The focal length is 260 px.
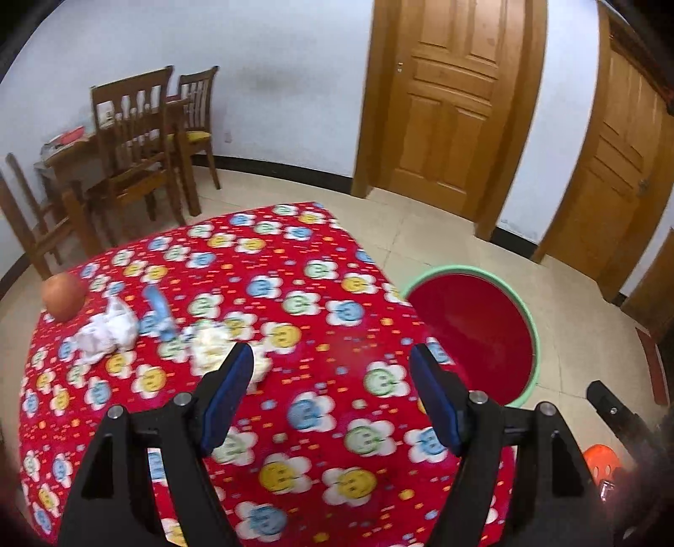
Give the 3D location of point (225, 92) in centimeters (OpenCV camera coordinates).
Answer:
(-84.5, -145.0, 150.3)

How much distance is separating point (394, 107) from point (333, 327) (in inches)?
66.00

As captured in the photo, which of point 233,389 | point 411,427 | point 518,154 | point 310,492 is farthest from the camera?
point 518,154

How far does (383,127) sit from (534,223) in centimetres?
116.5

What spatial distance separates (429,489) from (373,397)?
100mm

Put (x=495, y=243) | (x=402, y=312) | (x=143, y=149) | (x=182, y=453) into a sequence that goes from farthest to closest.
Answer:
(x=495, y=243), (x=143, y=149), (x=402, y=312), (x=182, y=453)

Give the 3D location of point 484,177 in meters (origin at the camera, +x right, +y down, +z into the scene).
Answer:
(0.997, -0.673, 1.417)

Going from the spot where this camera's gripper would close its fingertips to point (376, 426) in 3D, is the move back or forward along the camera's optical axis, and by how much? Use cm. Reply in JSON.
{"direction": "forward", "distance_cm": 5.7}

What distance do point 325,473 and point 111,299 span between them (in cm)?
28.1

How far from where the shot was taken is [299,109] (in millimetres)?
1444

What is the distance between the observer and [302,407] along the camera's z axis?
0.193 metres

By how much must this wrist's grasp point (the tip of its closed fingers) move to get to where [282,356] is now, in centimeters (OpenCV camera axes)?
(-4.8, 3.8, 10.1)

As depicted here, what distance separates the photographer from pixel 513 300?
342 mm

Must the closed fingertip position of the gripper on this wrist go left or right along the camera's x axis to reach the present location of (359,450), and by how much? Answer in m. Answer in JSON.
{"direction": "right", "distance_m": 0.020}

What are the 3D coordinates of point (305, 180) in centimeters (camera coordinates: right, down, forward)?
(-20.9, -71.3, 178.5)

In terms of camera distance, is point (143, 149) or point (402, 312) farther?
point (143, 149)

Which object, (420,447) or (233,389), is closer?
(233,389)

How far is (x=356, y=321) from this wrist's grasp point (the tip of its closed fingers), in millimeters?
138

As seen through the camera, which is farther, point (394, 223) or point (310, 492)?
point (394, 223)

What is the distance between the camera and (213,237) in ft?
1.177

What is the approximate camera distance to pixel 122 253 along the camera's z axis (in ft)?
1.049

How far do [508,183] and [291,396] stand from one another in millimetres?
1577

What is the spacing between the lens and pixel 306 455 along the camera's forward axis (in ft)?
0.545

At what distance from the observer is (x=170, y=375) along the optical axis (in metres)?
0.200

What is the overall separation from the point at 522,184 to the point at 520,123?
0.362m

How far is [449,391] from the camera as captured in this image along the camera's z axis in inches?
3.03

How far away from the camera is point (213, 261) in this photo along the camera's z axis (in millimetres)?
321
